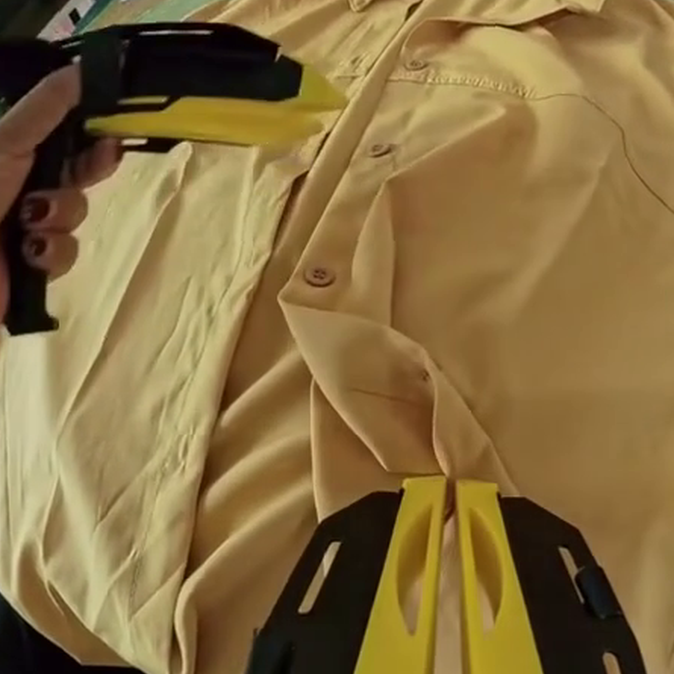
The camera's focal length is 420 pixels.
I want to know how far pixel <221, 215> is from the camera. (Unit: centimeters) Leave out the unit.
27.2
Estimate how far from the lens pixel <383, 542> is. (Unit: centimeters) Leave out the unit.
8.5
Which one's nearer, pixel <556, 121> or pixel <555, 633>?
pixel <555, 633>
Tell which is farther away: pixel <588, 243> or pixel <386, 586>.
pixel <588, 243>
Estimate, in the real 3D scene, the distance from pixel <556, 121> to pixel <383, 542>. (Unit: centimeters) Leave out the unit.
24.1
If I'm looking through this camera, how far away is pixel <261, 320> (centimeters)? Leave out the unit.
22.1
How far from pixel <588, 243> is pixel <386, 586> (centimeters)? Leave out the unit.
17.7
